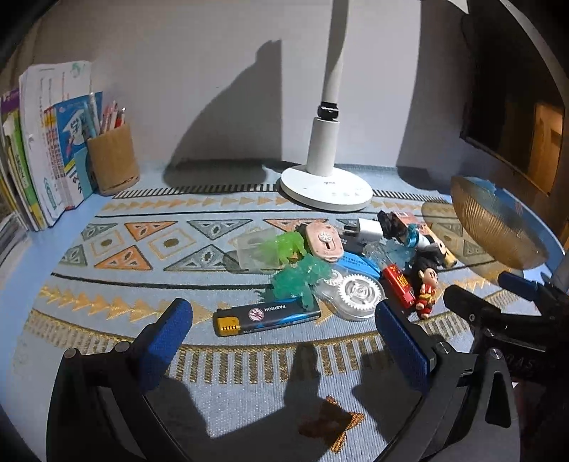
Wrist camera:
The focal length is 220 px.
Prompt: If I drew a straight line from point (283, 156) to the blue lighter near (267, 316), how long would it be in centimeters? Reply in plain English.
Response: roughly 34.7 centimeters

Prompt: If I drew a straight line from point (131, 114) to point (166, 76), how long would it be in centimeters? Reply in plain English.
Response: roughly 10.8 centimeters

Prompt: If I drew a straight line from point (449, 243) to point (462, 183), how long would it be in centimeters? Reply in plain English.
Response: roughly 18.5 centimeters

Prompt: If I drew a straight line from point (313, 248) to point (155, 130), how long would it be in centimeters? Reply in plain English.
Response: roughly 39.1 centimeters

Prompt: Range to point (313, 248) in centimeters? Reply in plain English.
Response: Maybe 20.8 centimeters.

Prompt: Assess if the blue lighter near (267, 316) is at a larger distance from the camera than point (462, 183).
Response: No.

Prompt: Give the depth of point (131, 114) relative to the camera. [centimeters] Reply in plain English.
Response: Maybe 31.4 centimeters.

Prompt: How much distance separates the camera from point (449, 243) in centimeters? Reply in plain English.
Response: About 26.8 centimeters.

